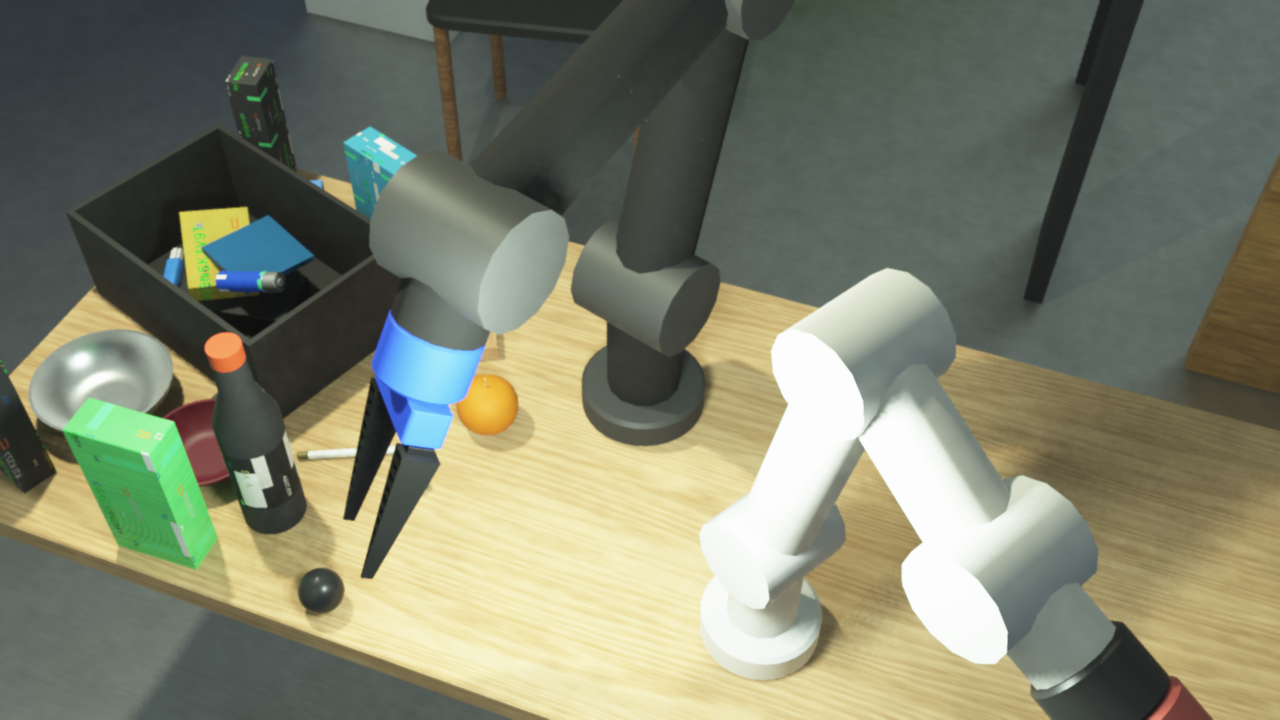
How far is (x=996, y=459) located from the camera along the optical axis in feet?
4.36

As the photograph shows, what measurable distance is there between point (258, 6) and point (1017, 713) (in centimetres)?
273.1

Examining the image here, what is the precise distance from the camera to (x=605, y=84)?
3.204 feet

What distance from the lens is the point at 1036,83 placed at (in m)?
3.08

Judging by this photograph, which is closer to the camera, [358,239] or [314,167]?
[358,239]

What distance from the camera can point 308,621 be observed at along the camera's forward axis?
3.907 feet

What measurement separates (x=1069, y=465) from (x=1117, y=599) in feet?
0.52

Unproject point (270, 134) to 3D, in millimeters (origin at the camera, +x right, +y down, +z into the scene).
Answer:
(-420, -256, 1494)

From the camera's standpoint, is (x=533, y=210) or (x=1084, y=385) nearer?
(x=533, y=210)

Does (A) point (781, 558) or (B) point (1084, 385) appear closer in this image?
(A) point (781, 558)

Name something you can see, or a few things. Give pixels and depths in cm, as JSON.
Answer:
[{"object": "plug", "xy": [174, 266], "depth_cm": 143.1}, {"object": "bowl", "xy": [101, 375], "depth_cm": 138.0}]

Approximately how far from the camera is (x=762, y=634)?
44.90 inches

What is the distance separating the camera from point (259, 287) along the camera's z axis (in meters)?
1.33

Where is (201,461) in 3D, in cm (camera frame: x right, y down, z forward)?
(-43.6, 10.1, 130.8)

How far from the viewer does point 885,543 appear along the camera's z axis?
4.126 ft

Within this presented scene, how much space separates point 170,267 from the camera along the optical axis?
143.2 cm

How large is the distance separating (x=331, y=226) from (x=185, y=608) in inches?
36.40

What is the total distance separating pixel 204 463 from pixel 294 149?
1.69m
